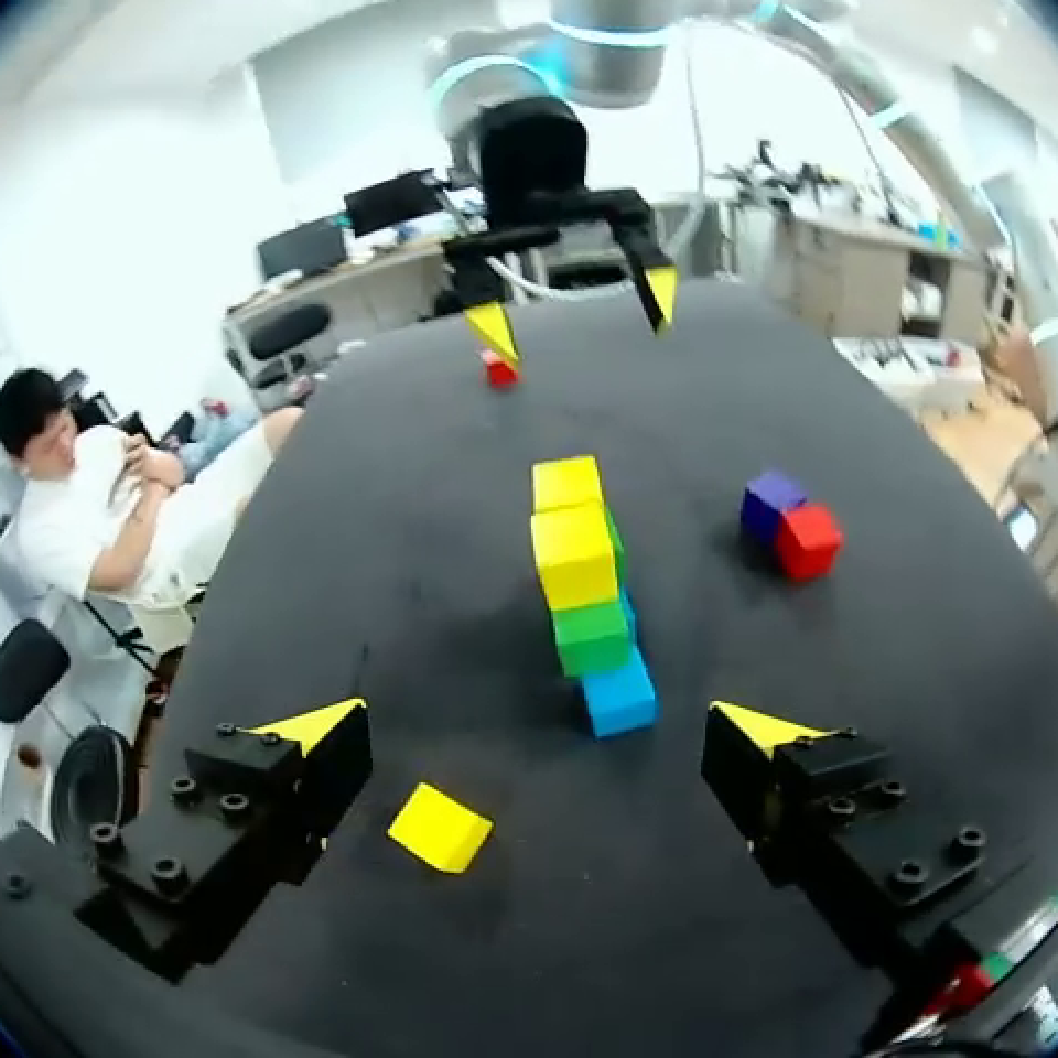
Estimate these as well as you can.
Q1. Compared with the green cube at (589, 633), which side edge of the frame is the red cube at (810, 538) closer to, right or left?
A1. Right.

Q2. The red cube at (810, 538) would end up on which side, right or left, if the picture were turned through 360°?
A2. Right.

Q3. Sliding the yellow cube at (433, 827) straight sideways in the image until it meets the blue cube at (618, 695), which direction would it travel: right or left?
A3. Right.

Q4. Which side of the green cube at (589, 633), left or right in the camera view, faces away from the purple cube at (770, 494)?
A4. Left.

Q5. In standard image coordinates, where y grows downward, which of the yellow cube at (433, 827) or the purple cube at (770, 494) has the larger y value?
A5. The yellow cube.

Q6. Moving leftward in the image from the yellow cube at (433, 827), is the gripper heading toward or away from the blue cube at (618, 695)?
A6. Away from.

